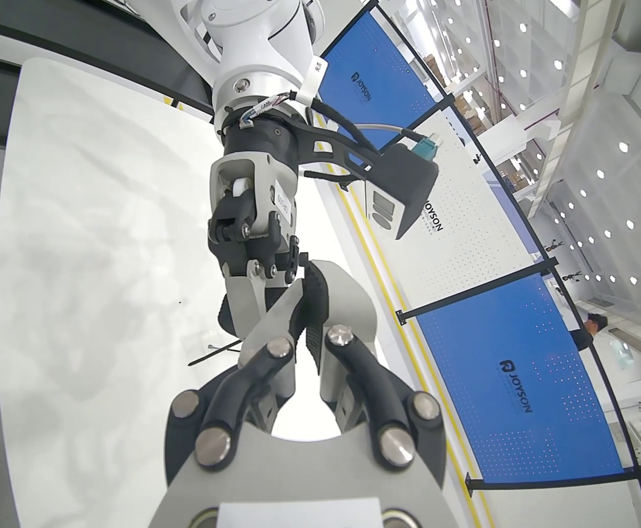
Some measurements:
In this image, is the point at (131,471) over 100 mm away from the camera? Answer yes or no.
yes
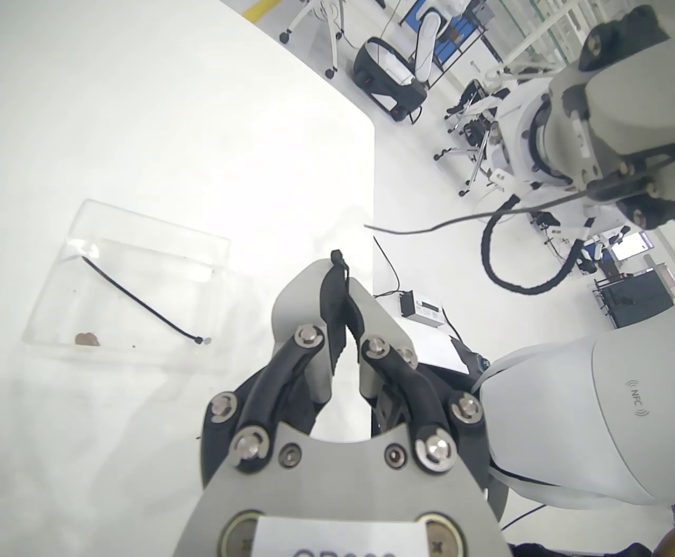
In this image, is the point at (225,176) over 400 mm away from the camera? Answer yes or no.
no
